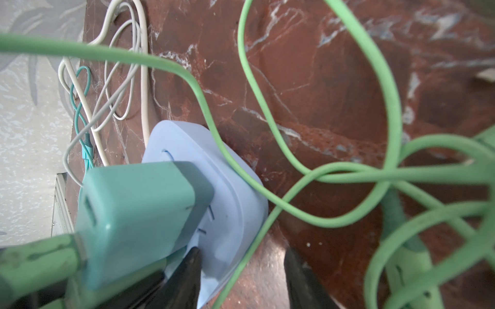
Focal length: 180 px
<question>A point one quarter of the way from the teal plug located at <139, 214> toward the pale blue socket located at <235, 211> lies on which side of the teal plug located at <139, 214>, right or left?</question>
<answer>Right.</answer>
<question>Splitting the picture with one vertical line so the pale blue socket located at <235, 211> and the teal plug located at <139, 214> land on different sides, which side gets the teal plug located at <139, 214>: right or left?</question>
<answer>Left.</answer>
